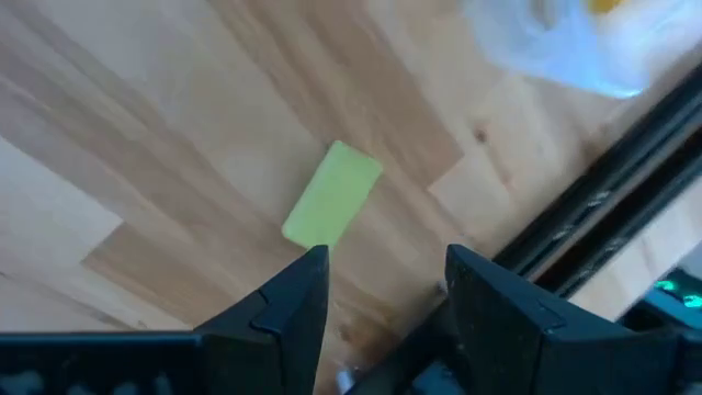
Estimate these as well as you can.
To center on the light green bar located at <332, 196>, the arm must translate left.
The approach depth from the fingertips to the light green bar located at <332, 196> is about 9 cm.
